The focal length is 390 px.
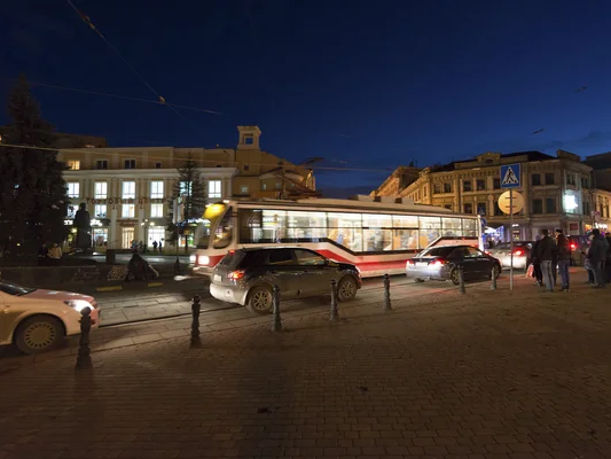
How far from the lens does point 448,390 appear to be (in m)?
4.71

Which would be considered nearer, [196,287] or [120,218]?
[196,287]

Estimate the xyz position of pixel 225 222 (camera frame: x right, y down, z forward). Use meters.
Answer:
(-2.87, -0.26, 14.17)

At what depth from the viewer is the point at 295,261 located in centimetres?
1090

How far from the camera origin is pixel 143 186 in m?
50.3

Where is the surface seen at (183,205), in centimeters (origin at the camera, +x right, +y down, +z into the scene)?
(-1361, -263, 4454)

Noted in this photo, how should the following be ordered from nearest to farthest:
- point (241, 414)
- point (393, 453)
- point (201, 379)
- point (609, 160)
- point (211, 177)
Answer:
point (393, 453), point (241, 414), point (201, 379), point (211, 177), point (609, 160)

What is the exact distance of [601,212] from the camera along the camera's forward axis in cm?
5756

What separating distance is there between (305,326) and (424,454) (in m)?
5.20

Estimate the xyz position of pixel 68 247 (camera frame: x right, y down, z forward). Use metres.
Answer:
(-25.63, 1.93, 43.32)

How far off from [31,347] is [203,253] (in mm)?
7593

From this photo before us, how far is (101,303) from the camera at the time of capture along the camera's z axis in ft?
41.0

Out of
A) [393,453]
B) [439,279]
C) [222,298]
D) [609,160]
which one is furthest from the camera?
[609,160]

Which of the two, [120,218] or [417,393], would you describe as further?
[120,218]

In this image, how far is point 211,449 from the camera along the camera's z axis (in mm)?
3572

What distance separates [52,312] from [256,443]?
5.61m

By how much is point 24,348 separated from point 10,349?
924 mm

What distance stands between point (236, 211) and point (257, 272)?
14.9 ft

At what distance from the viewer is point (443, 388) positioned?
479 cm

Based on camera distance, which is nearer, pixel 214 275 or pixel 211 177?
pixel 214 275

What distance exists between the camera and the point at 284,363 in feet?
19.6

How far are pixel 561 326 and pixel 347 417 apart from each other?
5.81 meters

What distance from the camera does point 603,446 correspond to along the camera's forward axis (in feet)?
11.1
